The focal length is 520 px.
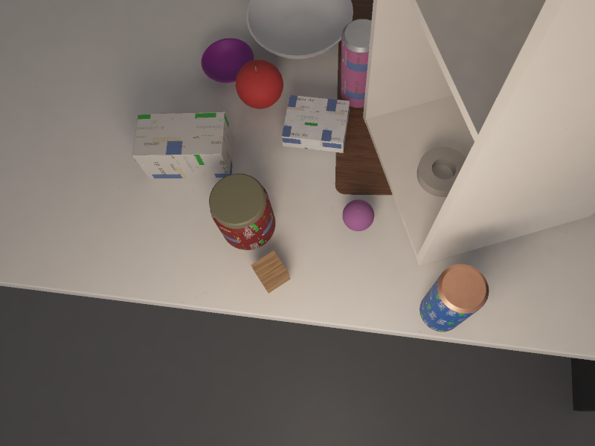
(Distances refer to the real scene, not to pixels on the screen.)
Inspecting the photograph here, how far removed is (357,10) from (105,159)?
0.46 meters

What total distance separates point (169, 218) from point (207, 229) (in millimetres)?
59

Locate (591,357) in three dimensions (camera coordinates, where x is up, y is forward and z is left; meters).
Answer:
(-0.165, 0.638, -0.361)

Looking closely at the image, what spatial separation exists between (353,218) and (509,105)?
1.176 feet

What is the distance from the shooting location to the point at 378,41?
0.60 meters

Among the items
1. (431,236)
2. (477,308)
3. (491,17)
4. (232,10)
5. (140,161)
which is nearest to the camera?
(491,17)

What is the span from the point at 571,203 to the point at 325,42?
0.43 meters

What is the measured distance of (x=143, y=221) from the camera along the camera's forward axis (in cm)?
74.1

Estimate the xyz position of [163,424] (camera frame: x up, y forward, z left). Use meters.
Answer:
(-0.562, 1.446, 0.371)

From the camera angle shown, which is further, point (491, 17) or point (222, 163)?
point (222, 163)

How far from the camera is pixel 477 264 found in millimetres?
686

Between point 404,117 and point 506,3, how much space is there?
0.33 m

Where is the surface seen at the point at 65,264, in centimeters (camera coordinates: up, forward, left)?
(-5.9, 72.7, 32.5)

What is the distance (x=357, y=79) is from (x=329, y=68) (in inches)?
4.48

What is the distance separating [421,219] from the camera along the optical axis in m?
0.70

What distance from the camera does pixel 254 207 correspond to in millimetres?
631

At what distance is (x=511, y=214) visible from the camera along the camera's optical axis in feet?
1.90

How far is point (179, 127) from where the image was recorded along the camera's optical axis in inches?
27.86

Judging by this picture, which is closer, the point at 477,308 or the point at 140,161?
the point at 477,308

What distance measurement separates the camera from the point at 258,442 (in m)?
1.41

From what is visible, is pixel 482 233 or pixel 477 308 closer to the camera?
pixel 477 308

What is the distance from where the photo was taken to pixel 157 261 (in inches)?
28.31

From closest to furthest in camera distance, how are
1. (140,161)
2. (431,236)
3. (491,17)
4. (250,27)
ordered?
(491,17), (431,236), (140,161), (250,27)
